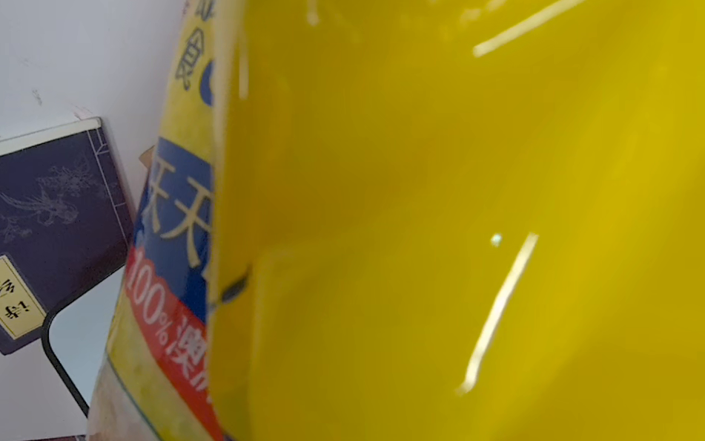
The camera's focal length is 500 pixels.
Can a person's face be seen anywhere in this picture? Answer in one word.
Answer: No
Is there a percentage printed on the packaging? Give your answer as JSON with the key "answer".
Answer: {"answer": "yes"}
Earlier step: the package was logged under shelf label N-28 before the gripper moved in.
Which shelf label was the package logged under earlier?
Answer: The package was logged under shelf label N-28.
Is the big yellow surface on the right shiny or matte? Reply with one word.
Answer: Shiny
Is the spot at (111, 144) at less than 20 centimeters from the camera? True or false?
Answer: false
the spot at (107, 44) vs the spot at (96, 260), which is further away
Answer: spot at (96, 260)
